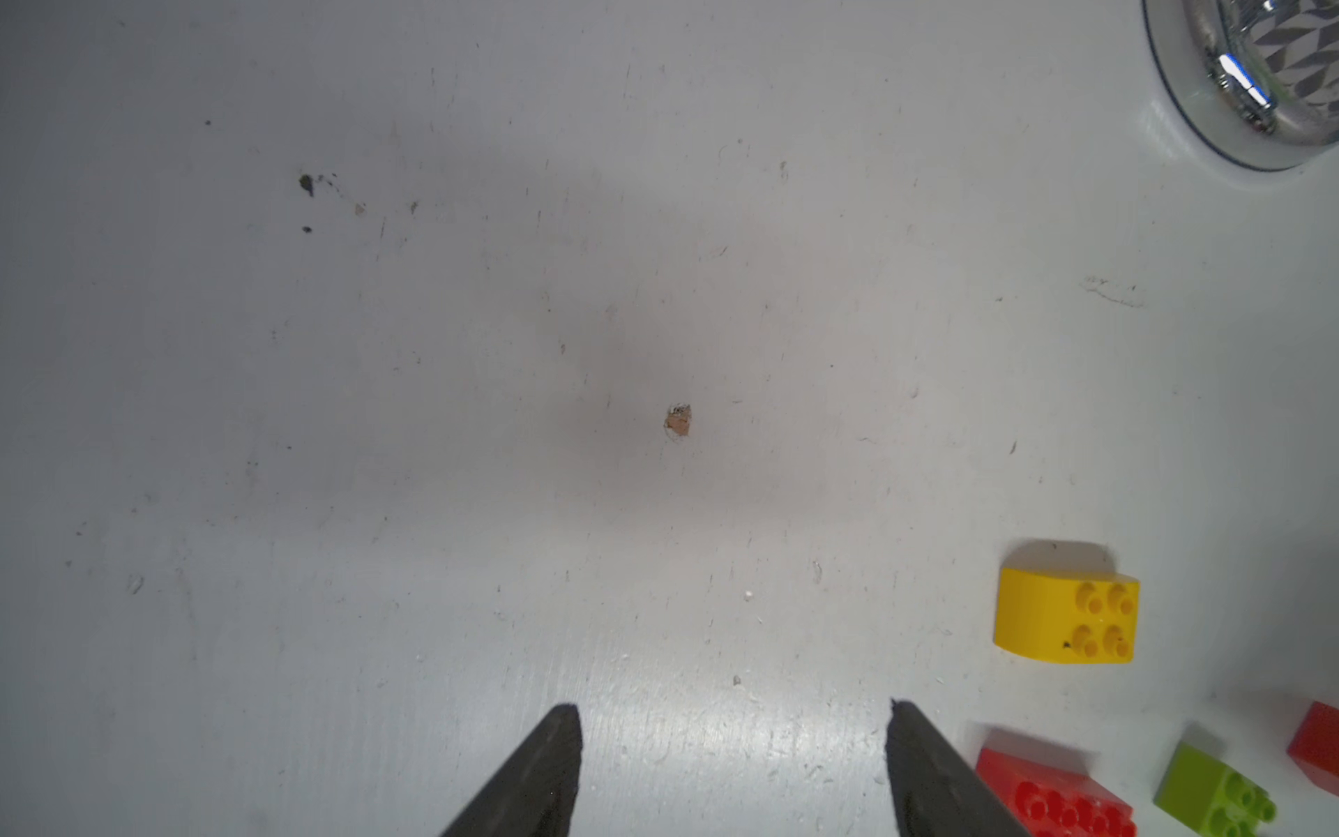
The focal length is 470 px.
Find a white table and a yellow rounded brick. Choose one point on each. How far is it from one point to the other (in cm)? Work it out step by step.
White table: at (433, 363), depth ≈ 15.4 cm
Yellow rounded brick: at (1063, 614), depth ≈ 18.8 cm
Difference across the image ≈ 24.9 cm
Depth difference = 18.8 − 15.4 = 3.4 cm
Straight-line distance = √(difference across the image² + depth difference²) = √(24.9² + 3.4²) = 25.1 cm
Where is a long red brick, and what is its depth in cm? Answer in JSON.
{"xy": [1049, 798], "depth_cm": 19.3}
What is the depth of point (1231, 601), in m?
0.233
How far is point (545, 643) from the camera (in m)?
0.163
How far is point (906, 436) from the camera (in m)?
0.192
